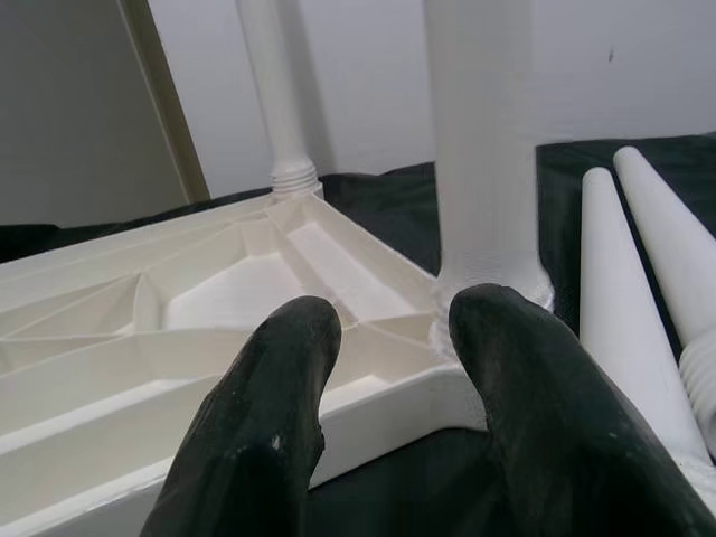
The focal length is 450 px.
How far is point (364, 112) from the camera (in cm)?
49.9
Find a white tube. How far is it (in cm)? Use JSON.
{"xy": [294, 173], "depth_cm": 51.0}
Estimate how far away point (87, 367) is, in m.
0.23
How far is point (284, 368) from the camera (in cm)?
7.1
